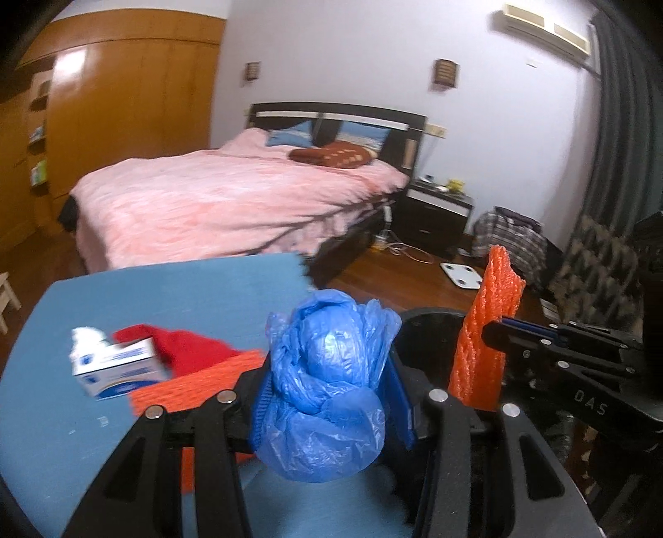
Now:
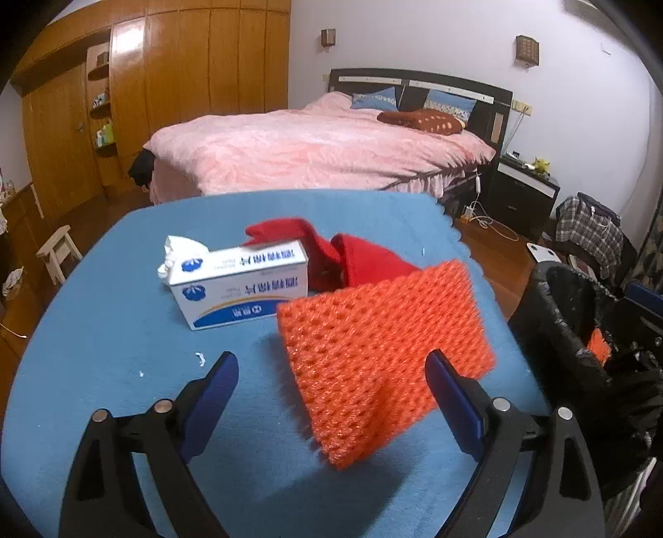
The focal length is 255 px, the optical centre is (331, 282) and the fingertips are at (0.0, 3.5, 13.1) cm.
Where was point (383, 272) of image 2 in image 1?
[203, 361]
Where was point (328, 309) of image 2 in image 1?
[154, 395]
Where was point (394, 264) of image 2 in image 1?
[214, 353]
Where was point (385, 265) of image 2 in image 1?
[205, 356]
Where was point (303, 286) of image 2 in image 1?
[155, 371]
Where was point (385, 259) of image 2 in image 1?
[207, 350]
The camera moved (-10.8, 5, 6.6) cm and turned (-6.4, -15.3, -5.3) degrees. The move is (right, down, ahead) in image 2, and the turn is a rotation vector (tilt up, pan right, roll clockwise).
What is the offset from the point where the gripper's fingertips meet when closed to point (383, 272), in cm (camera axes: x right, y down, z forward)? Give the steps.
Match in image 1: (203, 361)
Lens distortion: too large to triangulate
Estimated depth ≈ 18.4 cm
Right of the camera = (x - centre x) * depth / focal length = (383 - 331) * 18.4 / 255 = 3.8 cm
Down from the camera = (y - centre y) * depth / focal length = (272 - 282) * 18.4 / 255 = -0.7 cm
Offset = (right, down, depth) - fingertips = (3.8, -0.7, 18.4) - (0.0, 3.5, 13.1) = (3.8, -4.2, 5.3) cm
Is that point where the fingertips would close? no
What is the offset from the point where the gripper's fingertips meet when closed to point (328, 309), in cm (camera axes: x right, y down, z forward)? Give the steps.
Match in image 1: (154, 395)
Lens distortion: too large to triangulate
Estimated depth ≈ 14.4 cm
Right of the camera = (x - centre x) * depth / focal length = (328 - 331) * 14.4 / 255 = -0.2 cm
Down from the camera = (y - centre y) * depth / focal length = (309 - 282) * 14.4 / 255 = 1.5 cm
Offset = (right, down, depth) - fingertips = (-0.2, 1.5, 14.4) - (0.0, 3.5, 13.1) = (-0.2, -2.0, 1.3) cm
Is that point where the fingertips would close? no
